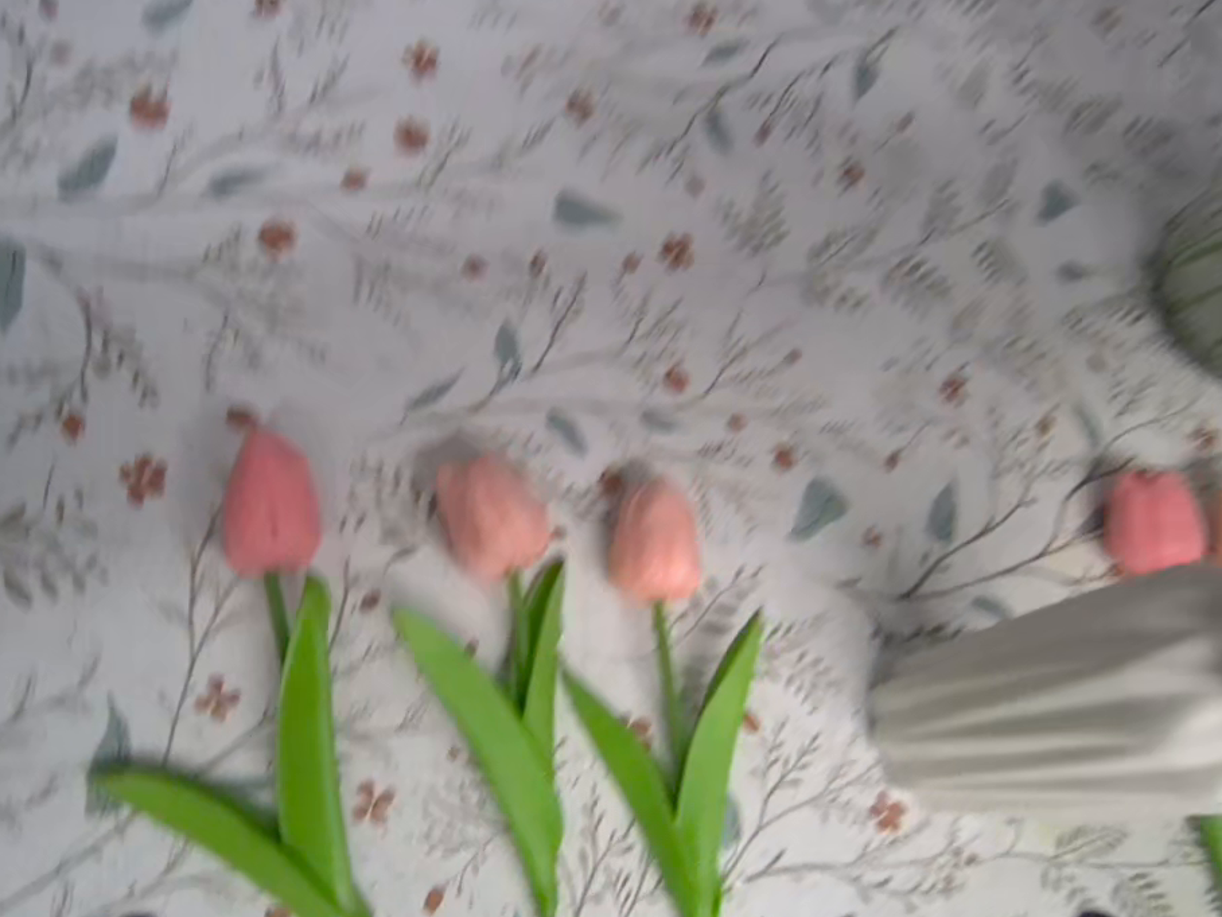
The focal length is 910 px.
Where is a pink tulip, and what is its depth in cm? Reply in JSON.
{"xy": [495, 517], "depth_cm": 31.9}
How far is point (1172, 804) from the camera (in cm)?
24.0
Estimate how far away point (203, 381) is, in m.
0.341
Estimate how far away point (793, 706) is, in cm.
35.2
